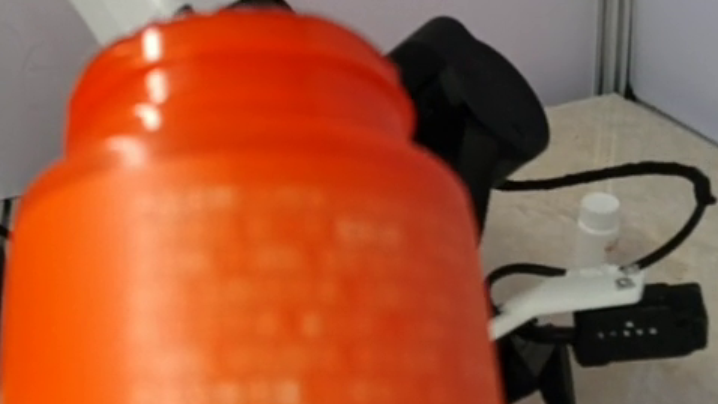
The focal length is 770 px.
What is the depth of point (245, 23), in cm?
7.8
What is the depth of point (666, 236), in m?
0.60
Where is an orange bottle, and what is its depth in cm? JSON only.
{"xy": [244, 320], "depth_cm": 5.8}
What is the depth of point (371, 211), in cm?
6.5
